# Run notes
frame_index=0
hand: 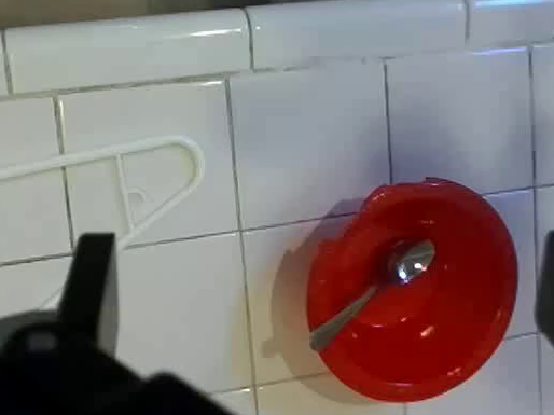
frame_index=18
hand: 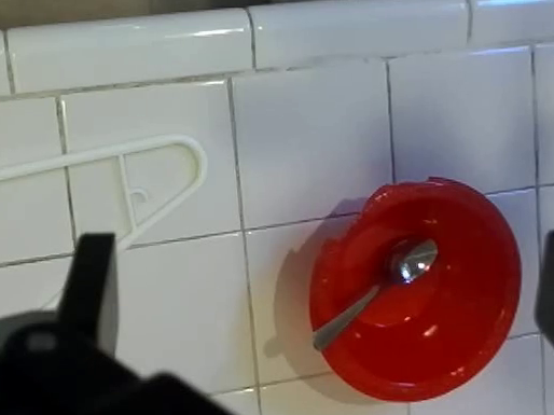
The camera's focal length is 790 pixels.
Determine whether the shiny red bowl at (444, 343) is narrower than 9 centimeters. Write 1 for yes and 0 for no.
0
